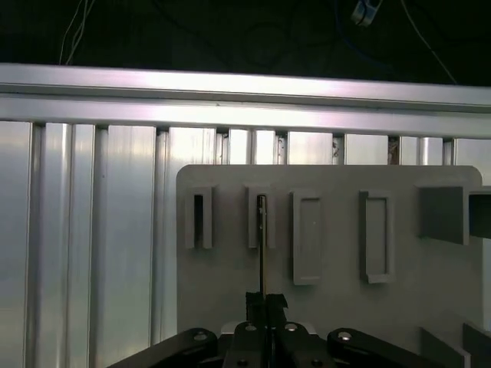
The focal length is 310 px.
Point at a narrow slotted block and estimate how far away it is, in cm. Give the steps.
Location: (376, 233)
Edge pixels: (376, 191), (377, 282)
Size in pixels = √((377 - 376)² + (282 - 191)²) = 91 px
Physical size ≈ 5.7 cm
Depth = focal length × physical size / size in pixels = 310 × 5.7 / 91 = 19.4 cm
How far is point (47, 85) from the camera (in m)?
0.20
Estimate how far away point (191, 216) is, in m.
0.17
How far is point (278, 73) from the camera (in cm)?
103.4
